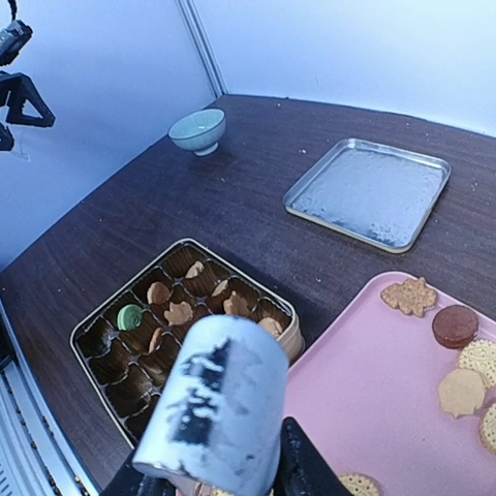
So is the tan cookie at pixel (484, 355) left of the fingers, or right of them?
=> Right
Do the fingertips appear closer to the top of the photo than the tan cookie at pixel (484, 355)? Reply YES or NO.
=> NO
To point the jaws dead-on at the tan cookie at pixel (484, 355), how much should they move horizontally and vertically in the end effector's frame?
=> Right 22.7 centimeters and down 9.3 centimeters
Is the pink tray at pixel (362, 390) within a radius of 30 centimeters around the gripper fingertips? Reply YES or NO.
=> YES
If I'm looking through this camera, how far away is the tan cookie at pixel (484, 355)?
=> 23.2 centimeters
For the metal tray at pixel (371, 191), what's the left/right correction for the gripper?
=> Right 19.8 centimeters
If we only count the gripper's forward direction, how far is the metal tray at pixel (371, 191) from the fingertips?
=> 36.1 centimeters
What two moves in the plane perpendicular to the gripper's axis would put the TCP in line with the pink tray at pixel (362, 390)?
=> Right 12.1 centimeters and down 13.5 centimeters
